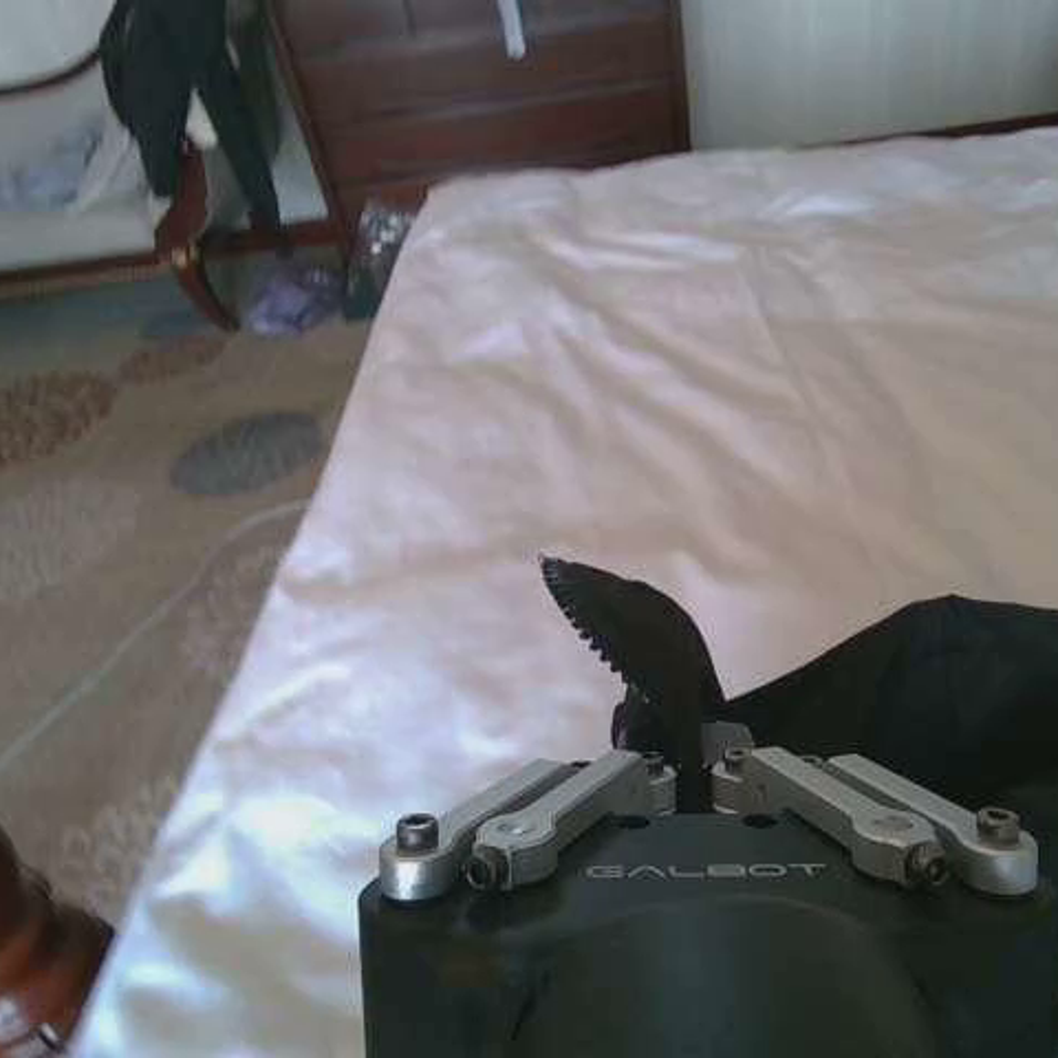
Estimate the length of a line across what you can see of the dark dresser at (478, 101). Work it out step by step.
True size ≈ 113.3 cm
Opposite edges: (301, 116), (681, 84)
Apparent size = √((681 - 301)² + (116 - 84)²) = 381 px
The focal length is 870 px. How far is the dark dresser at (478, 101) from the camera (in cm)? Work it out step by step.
Distance = focal length × true size / apparent size = 870 × 113.3 / 381 = 258.7 cm
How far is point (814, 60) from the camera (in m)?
2.987
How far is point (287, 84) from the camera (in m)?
2.510
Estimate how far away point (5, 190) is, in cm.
258.9
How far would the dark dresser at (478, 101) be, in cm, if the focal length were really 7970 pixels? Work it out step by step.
Distance = focal length × true size / apparent size = 7970 × 113.3 / 381 = 2370.1 cm
